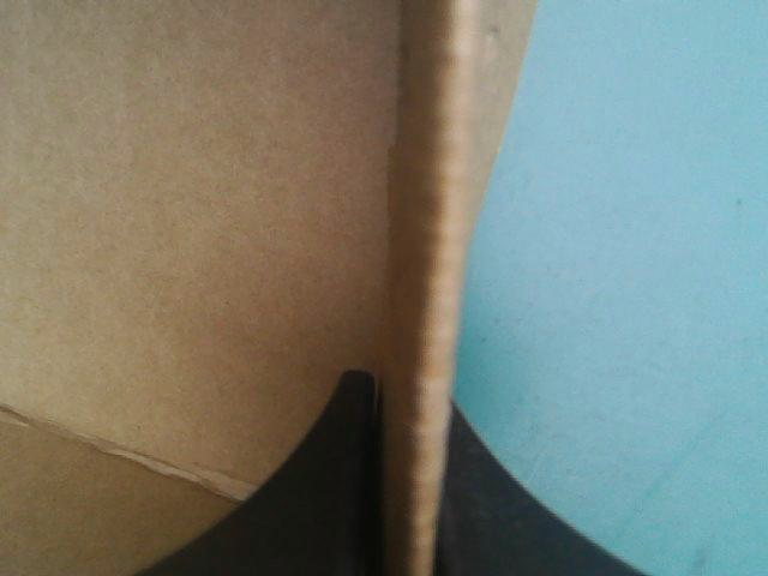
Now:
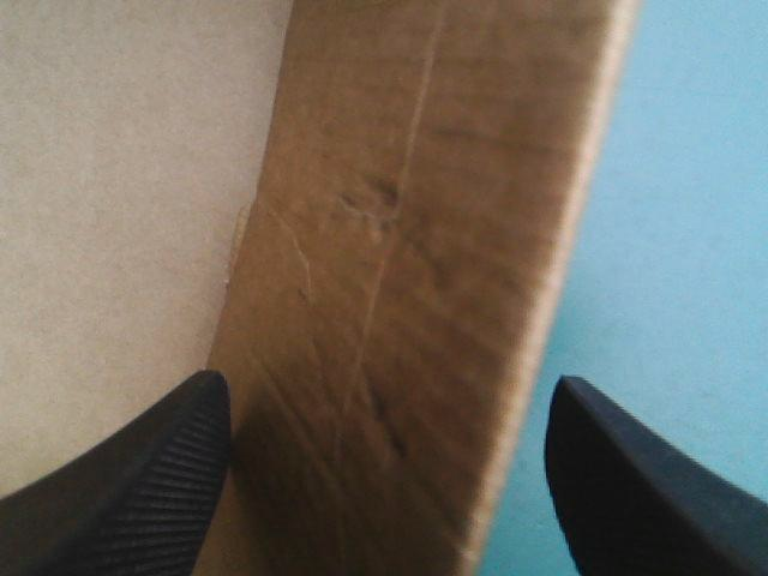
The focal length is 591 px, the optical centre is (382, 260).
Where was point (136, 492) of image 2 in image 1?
on the gripper
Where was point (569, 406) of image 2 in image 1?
on the gripper
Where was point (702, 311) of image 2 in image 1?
[686, 296]
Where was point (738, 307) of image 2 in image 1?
[711, 293]
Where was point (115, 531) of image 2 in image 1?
on the gripper
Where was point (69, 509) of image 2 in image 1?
on the gripper
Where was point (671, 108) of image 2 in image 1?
[654, 157]
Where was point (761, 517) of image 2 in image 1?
on the gripper
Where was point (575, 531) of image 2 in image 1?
on the gripper
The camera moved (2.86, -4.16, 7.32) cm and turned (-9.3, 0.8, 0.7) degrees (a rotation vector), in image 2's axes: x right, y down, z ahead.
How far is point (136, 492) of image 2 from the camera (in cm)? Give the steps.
In image 1: it moves with the camera, so can't triangulate
Depth ≈ 8.0 cm
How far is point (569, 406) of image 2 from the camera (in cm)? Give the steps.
In image 1: it moves with the camera, so can't triangulate
Depth ≈ 10.9 cm
